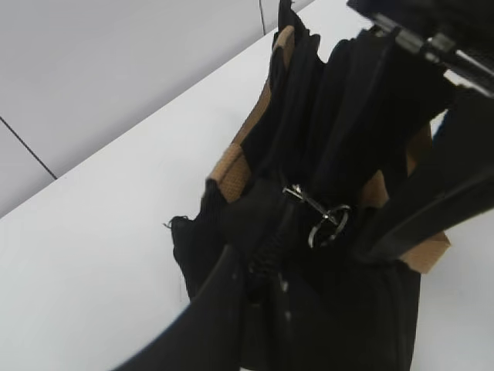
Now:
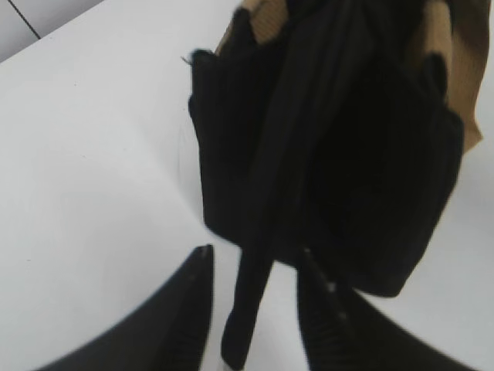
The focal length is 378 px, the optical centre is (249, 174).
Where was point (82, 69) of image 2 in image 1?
[92, 204]
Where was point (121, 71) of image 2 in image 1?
[127, 202]
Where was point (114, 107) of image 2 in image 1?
[120, 235]
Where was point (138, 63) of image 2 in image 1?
[141, 193]
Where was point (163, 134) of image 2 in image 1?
[164, 256]
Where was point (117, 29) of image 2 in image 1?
[123, 165]
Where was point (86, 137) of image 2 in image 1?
[95, 266]
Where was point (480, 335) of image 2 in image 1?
out of view
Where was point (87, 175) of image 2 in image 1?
[95, 304]
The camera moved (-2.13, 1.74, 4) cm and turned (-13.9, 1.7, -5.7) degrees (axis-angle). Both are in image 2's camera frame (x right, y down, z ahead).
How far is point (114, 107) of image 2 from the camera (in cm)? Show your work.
In image 1: (120, 235)
Lens distortion: small
With the camera's turn undone = (120, 235) rotated by (13.9, -1.7, 5.7) degrees = (107, 129)
Parallax in y = 129 − 107 = 22 px
Pixels from centre = 129 − 174 = -45 px
Depth = (focal length × move down − pixels from centre × move ahead) / parallax = (378 × 1.74 − (-45) × 4) / 22 = (657.72 − (-180)) / 22 = 837.72 / 22 = 38.1 cm
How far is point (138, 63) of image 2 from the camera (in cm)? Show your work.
In image 1: (141, 193)
Lens distortion: small
With the camera's turn undone = (141, 193) rotated by (13.9, -1.7, 5.7) degrees = (130, 88)
Parallax in y = 88 − 63 = 25 px
Pixels from centre = 88 − 174 = -86 px
Depth = (focal length × move down − pixels from centre × move ahead) / parallax = (378 × 1.74 − (-86) × 4) / 25 = (657.72 − (-344)) / 25 = 1001.72 / 25 = 40.1 cm
